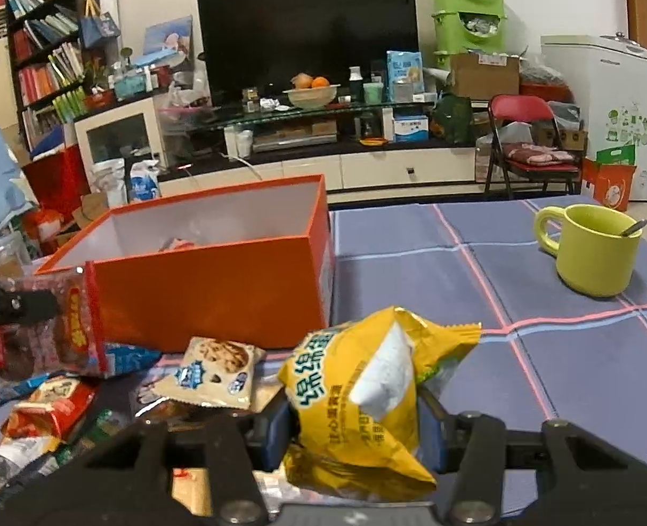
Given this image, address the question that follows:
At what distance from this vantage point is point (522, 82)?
4.975 feet

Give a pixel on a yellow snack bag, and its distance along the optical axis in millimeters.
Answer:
[363,398], 105 millimeters

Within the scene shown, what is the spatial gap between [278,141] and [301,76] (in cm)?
31.7

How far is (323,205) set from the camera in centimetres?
38.1

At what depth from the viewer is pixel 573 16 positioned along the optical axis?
1.650m

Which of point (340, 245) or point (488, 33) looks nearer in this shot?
point (340, 245)

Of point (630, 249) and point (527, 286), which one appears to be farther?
point (527, 286)

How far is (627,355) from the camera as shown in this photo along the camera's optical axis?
26.0 cm

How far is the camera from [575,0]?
5.253 feet

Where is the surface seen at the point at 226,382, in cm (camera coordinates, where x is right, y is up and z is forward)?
(-7.1, -8.4, 26.9)

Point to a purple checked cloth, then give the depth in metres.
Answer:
[587, 372], 0.255 metres

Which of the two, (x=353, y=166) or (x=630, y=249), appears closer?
(x=630, y=249)

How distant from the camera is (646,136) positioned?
1.418 meters

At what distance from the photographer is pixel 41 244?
1553 mm

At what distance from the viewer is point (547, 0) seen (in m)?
1.634

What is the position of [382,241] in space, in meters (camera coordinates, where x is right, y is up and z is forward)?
(0.074, 0.027, 0.497)

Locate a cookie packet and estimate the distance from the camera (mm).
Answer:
[216, 372], 274 mm

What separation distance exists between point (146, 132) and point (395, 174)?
120.3cm

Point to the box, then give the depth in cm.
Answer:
[219, 286], 30.8 cm

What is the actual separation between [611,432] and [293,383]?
0.235 metres

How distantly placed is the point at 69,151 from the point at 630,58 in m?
2.725

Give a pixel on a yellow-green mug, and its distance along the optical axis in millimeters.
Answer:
[595, 249], 316 millimeters
